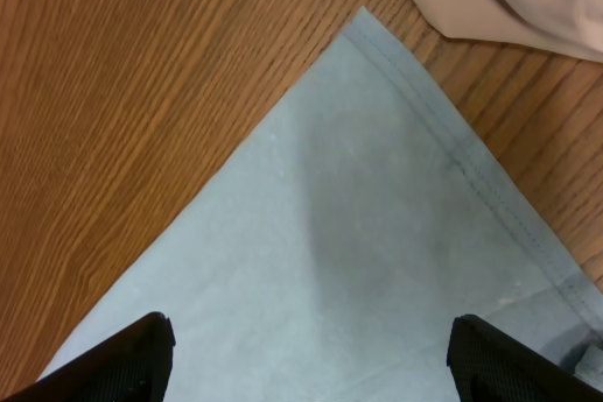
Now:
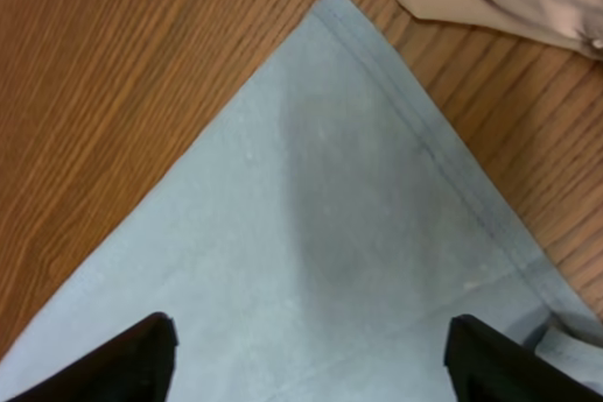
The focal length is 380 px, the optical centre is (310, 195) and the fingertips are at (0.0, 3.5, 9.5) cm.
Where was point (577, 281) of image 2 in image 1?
out of view
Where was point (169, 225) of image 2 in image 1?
[203, 240]
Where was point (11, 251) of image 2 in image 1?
[53, 265]
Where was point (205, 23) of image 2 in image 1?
[238, 46]
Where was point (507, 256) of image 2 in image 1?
[543, 272]
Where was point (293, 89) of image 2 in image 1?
[323, 107]
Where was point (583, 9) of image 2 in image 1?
out of view
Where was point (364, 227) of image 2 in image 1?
[392, 242]
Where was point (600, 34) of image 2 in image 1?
out of view
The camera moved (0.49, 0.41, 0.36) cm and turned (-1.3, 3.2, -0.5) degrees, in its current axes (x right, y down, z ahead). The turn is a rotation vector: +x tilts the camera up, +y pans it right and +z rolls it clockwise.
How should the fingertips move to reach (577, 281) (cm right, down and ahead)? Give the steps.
Same point in image 1: out of view, so can't triangulate
Estimated depth: about 17.8 cm
Right of the camera: about 12.7 cm
Down from the camera: about 4.1 cm
Offset = (right, down, depth) - fingertips = (12.7, 4.1, 17.8) - (0.0, 3.5, 9.5) = (12.7, 0.6, 8.3) cm
Between the fingers? no
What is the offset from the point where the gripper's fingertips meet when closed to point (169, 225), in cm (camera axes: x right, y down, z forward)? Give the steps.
Same point in image 1: (203, 240)
Lens distortion: small
Without the rotation = (203, 240) rotated by (1.3, -3.2, 0.5) degrees = (180, 231)
Parallax in x = 180 - 169 = 11 px
Pixels from centre = 180 - 310 = -130 px
Depth = (focal length * move right - pixels from centre * move ahead) / parallax = (380 * 0.49 - (-130) * 0.36) / 11 = (186.2 - (-46.8)) / 11 = 233 / 11 = 21.2 cm
Right of the camera = (x - centre x) * depth / focal length = (169 - 310) * 21.2 / 380 = -7.9 cm
Down from the camera = (y - centre y) * depth / focal length = (225 - 195) * 21.2 / 380 = 1.7 cm
Offset = (right, down, depth) - fingertips = (-7.9, 1.7, 21.2) - (0.0, 3.5, 9.5) = (-7.9, -1.8, 11.7) cm
Between the fingers? no
